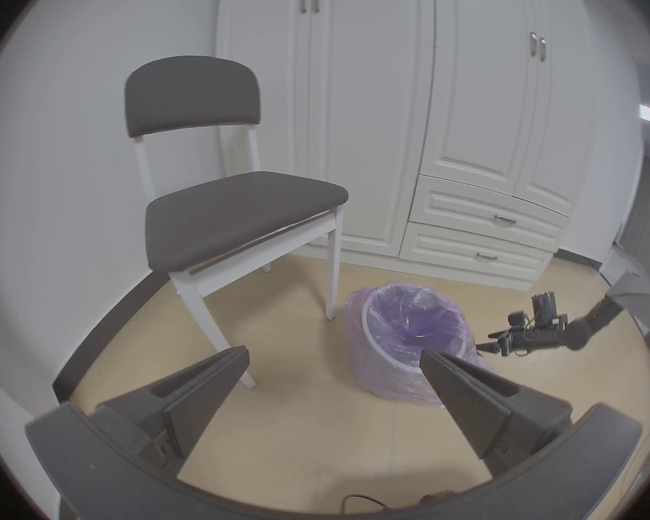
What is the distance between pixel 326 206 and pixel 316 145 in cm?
41.6

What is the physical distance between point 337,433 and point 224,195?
59.7 cm

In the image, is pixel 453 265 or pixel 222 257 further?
pixel 453 265

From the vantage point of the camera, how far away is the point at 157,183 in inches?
24.62

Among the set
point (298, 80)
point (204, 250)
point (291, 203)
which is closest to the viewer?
point (204, 250)

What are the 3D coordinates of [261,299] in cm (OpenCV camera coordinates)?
(-24.5, 15.3, 71.6)

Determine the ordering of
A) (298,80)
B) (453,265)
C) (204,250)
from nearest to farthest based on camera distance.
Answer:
(204,250) → (298,80) → (453,265)

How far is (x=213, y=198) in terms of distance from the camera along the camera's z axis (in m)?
0.345

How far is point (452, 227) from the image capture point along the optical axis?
67.1cm

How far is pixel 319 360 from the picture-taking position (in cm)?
53.1

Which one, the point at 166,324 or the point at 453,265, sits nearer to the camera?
the point at 166,324

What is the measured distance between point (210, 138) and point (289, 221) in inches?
36.26

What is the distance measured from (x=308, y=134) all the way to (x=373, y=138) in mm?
230

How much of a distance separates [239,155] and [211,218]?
1.986ft

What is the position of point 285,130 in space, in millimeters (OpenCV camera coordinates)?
(-148, -473, 618)

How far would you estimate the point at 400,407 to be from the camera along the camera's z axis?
412 millimetres

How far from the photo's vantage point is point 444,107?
44.7cm

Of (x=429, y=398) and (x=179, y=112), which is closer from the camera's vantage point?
(x=429, y=398)

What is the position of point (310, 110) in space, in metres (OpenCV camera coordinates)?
(-0.054, -0.511, 0.558)

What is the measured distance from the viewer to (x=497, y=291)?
0.744m

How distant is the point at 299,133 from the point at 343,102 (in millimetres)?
192

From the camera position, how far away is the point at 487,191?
1.805 ft

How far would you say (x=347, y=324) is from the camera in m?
0.408
